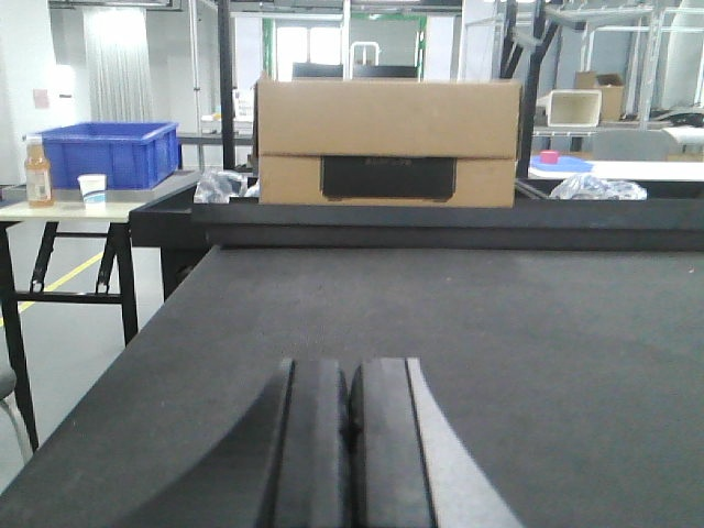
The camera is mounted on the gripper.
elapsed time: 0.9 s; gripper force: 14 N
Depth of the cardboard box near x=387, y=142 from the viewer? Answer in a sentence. The picture puts the cardboard box near x=387, y=142 at a depth of 36.3in.
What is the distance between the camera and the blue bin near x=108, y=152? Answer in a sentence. Along the camera's viewing axis, the blue bin near x=108, y=152 is 54.7in out.
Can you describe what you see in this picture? A dark tabletop stretches out ahead of a gripper, with a cardboard box at the far end and a bottle, a cup and a plastic bin off to the left, in a bright workshop-like room.
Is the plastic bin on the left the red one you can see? No, the plastic bin on the left is blue.
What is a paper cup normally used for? Holding drinks
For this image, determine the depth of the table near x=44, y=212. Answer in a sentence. The distance between the camera and the table near x=44, y=212 comes out to 52.1in.
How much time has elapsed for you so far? 0.9 s
